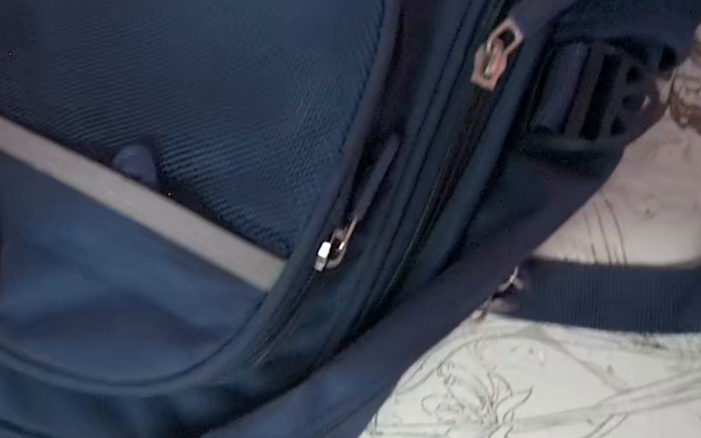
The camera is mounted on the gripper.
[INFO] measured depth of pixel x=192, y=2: 20 cm
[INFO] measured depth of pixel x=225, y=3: 20 cm
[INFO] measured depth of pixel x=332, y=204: 18 cm
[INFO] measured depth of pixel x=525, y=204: 20 cm
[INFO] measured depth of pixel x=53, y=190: 19 cm
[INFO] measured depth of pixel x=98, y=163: 19 cm
